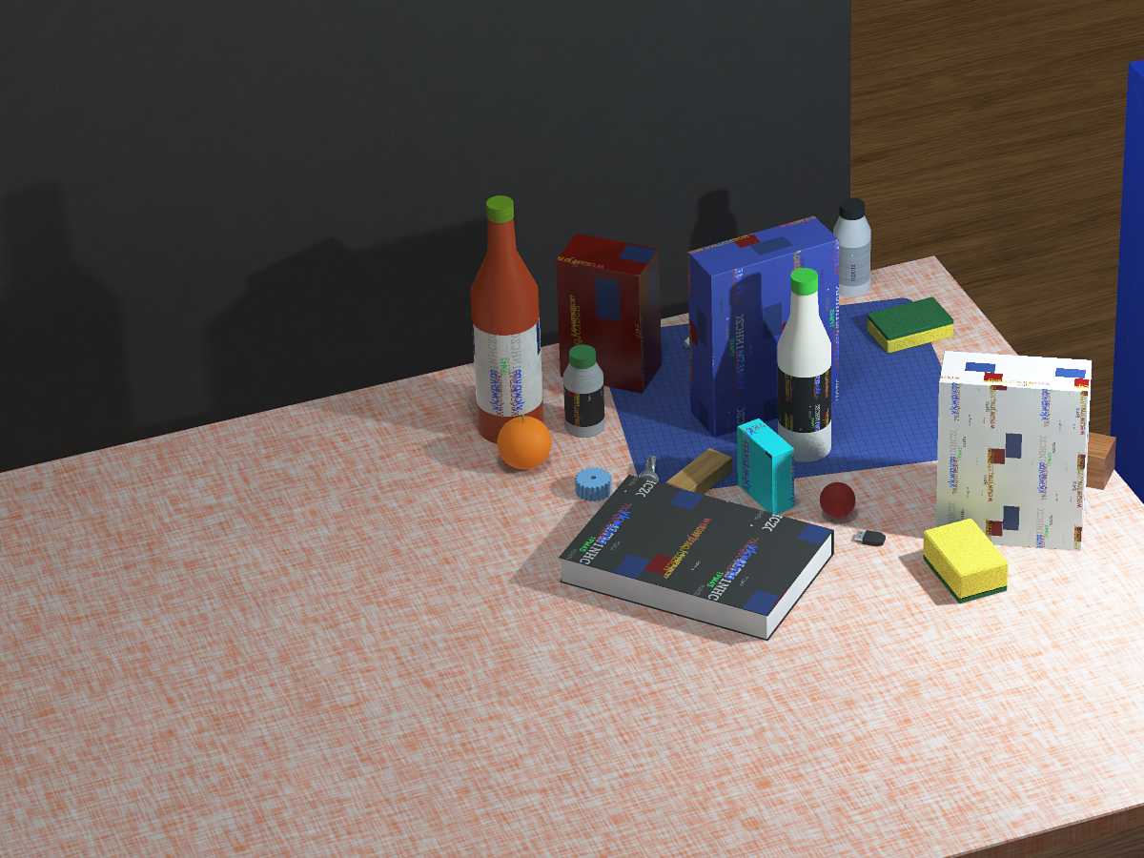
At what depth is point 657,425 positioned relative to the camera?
4800mm

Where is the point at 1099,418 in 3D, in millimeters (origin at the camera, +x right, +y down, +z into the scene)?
(783, -16, 6219)

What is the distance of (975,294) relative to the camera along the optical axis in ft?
21.346

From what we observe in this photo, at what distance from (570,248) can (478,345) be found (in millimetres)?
180

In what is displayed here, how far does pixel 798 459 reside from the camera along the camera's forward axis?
473.1 cm

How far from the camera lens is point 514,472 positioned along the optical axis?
15.530 feet

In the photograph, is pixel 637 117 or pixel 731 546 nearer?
pixel 731 546

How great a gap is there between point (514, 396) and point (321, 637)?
411mm

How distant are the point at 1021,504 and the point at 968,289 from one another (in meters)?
1.991

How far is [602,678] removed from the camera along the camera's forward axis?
4420 millimetres

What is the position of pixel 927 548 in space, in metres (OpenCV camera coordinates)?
(0.386, 0.130, 4.554)

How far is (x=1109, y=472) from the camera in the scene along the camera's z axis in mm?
4677

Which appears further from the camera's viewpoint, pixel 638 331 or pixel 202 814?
pixel 638 331

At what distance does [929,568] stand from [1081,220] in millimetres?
2208

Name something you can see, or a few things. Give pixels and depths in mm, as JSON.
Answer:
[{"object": "block", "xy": [703, 472], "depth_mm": 4685}]

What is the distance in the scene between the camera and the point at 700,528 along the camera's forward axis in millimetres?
4576

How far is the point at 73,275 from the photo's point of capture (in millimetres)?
4997

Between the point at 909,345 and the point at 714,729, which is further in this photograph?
the point at 909,345
